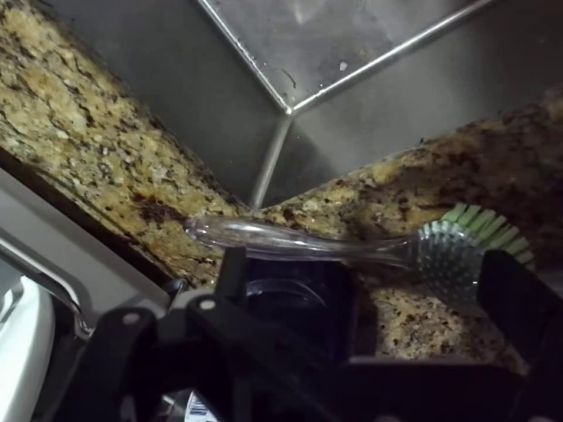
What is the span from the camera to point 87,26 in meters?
0.258

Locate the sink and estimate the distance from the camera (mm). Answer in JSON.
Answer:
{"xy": [409, 111], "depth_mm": 286}

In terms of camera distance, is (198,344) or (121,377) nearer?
(121,377)

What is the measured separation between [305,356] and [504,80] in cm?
22.9

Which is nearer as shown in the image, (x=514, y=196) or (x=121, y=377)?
(x=121, y=377)

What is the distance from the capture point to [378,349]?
31.9 cm

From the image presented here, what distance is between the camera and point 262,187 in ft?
1.129

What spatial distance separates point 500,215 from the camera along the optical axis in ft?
0.785

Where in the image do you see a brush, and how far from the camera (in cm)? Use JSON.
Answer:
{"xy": [333, 247], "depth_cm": 27.1}

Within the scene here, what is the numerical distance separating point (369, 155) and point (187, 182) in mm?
124

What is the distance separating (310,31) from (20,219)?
0.849ft

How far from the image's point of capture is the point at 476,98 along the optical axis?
25.1 cm

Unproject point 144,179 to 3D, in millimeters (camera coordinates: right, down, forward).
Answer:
(-95, -22, 299)

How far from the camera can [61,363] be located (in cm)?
27.9

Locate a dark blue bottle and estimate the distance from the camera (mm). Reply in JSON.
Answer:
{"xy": [309, 281], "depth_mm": 289}

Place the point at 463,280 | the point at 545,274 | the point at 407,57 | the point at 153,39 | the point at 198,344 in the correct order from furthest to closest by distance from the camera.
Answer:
the point at 407,57
the point at 153,39
the point at 463,280
the point at 545,274
the point at 198,344

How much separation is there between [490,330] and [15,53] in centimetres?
33.6

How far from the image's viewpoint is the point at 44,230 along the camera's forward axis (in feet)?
0.950

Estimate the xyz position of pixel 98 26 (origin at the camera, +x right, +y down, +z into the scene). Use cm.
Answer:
(-11.2, -11.3, 26.5)

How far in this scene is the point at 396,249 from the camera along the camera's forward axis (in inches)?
10.45
